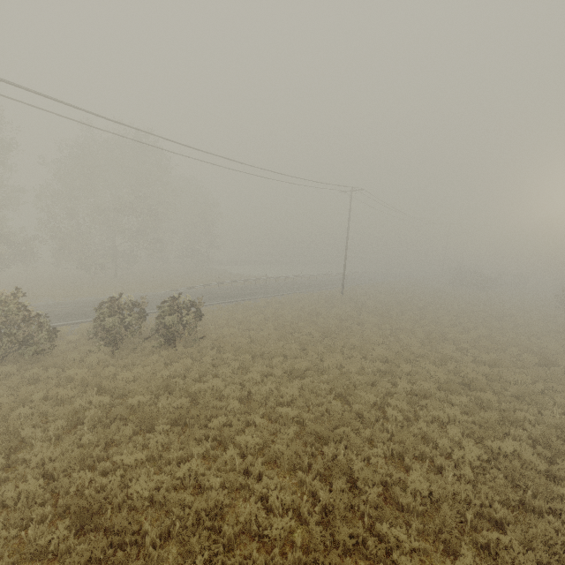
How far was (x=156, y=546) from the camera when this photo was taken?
5324mm

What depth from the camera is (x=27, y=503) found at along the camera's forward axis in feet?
20.2

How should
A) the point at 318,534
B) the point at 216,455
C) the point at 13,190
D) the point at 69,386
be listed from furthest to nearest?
the point at 13,190 → the point at 69,386 → the point at 216,455 → the point at 318,534

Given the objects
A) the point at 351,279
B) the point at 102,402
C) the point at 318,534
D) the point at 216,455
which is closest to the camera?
the point at 318,534

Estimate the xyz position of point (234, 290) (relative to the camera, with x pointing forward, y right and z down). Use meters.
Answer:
(31.69, -5.40, 0.94)

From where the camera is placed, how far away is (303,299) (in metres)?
28.6

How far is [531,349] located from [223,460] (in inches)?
739

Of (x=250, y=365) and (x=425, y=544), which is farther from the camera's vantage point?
(x=250, y=365)

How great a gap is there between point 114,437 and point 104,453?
52 cm

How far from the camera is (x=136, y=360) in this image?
13039 mm

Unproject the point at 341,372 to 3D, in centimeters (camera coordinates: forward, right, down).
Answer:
(1321, 275, 419)

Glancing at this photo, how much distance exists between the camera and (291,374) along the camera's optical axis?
39.7 feet

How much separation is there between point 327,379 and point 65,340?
13.5m

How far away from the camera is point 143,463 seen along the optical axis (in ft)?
23.6

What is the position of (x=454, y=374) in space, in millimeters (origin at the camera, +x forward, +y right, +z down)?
(13484, 8196, 4403)

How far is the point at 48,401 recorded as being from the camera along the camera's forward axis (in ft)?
32.0

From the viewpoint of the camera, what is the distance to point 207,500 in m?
5.94

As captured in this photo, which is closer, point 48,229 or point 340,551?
point 340,551

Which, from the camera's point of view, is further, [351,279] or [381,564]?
[351,279]

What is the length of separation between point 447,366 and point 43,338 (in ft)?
60.6

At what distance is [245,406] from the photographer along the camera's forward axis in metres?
10.2
